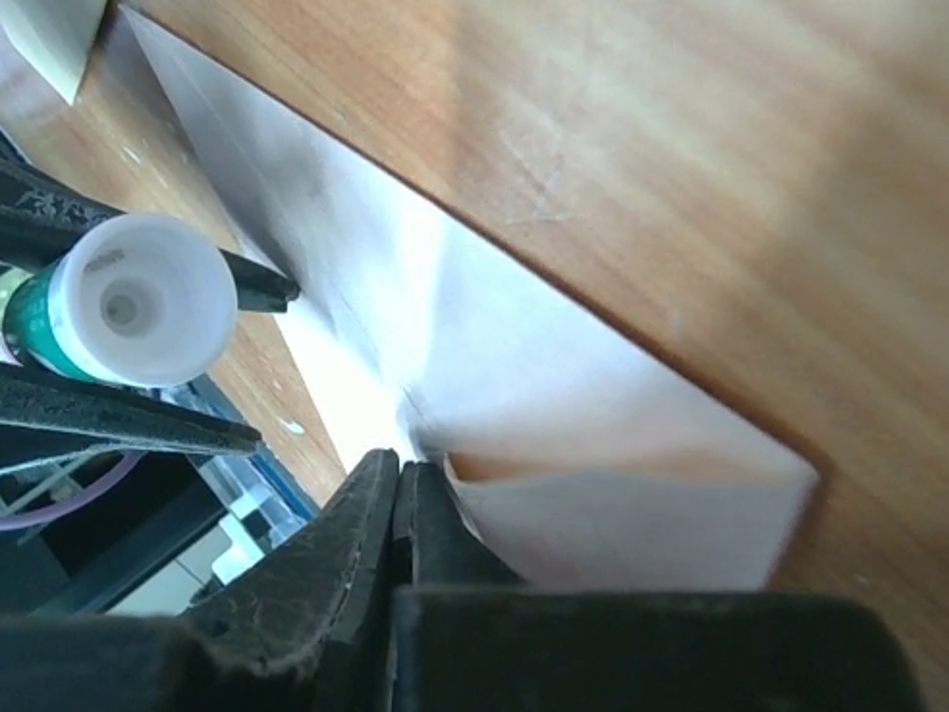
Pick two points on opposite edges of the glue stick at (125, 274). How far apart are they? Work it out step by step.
True span ≈ 1.9 cm
Edge pixels: (112, 383), (133, 212)
Span in pixels = √((133 − 112)² + (383 − 212)²) = 172 px
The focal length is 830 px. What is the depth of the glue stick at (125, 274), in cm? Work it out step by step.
Depth = focal length × true span ÷ span in pixels = 830 × 1.9 ÷ 172 = 9.2 cm
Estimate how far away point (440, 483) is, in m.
0.126
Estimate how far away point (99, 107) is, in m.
0.186
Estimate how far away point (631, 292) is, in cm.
6.4
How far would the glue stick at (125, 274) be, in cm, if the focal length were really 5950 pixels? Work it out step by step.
Depth = focal length × true span ÷ span in pixels = 5950 × 1.9 ÷ 172 = 65.7 cm
